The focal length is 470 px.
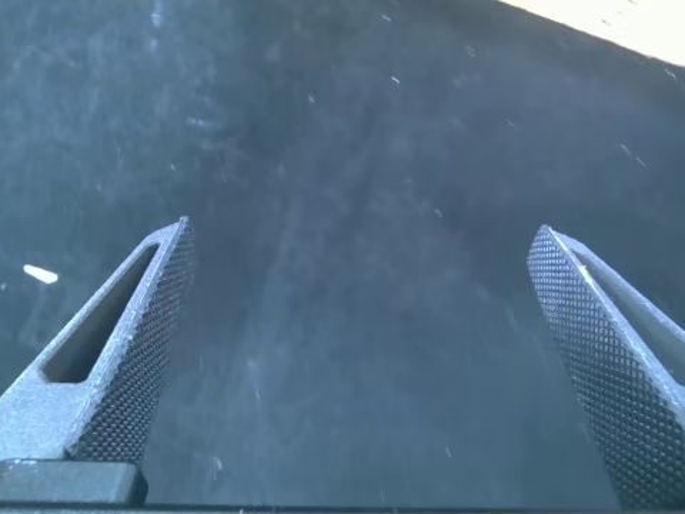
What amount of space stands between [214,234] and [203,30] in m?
0.134

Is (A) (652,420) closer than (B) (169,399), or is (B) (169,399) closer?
(A) (652,420)

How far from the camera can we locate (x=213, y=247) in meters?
0.288

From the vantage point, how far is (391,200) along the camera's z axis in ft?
0.961

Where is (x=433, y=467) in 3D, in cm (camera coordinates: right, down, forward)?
(5.4, 12.6, 27.8)

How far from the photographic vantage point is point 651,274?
29.2cm

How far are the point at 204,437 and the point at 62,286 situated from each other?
0.130 meters

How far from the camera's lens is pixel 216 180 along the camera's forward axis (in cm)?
29.1

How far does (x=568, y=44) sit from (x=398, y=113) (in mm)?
120

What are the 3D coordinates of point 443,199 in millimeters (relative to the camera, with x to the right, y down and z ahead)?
(63, -36, 294)

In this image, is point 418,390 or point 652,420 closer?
point 652,420

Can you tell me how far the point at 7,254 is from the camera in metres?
0.283

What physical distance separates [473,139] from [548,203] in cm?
6.2

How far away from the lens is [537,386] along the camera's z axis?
0.934 feet

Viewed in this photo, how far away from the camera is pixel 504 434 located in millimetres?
281

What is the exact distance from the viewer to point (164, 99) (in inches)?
11.58

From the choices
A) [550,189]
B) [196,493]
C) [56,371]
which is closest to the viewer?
[56,371]
